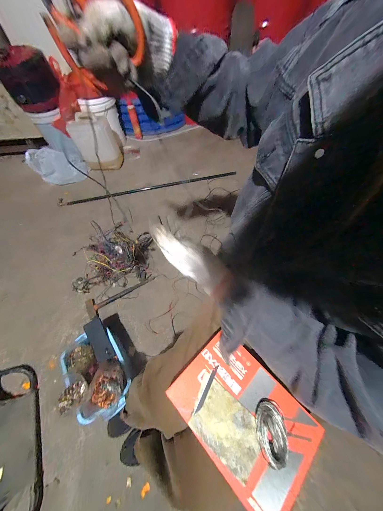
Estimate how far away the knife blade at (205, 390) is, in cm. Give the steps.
Edge pixels: (218, 365), (195, 414)
True size ≈ 9.1 cm
Size in pixels = √((218 − 195)² + (414 − 365)²) = 54 px
Focal length ≈ 180 px
Depth = focal length × true size / size in pixels = 180 × 9.1 / 54 = 30.3 cm
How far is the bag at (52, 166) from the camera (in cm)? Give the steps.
Edge pixels: (24, 156), (86, 178)
True size ≈ 45.5 cm
Size in pixels = √((86 − 24)² + (178 − 156)²) = 66 px
Depth = focal length × true size / size in pixels = 180 × 45.5 / 66 = 124.1 cm
